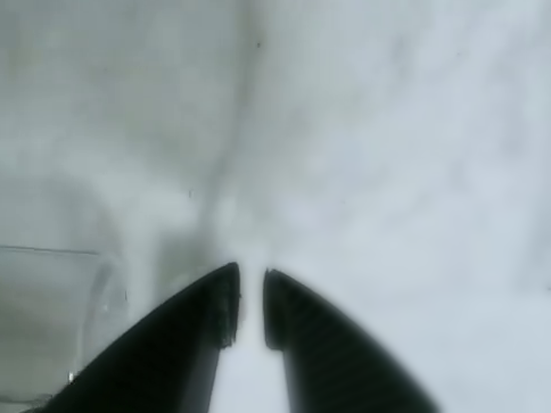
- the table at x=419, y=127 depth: 5 inches
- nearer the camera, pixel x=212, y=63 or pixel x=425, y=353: pixel x=212, y=63
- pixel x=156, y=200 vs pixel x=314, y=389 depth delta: 2 inches
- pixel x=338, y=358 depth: 4 inches
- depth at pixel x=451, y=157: 5 inches
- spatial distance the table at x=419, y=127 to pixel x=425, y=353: 3 inches
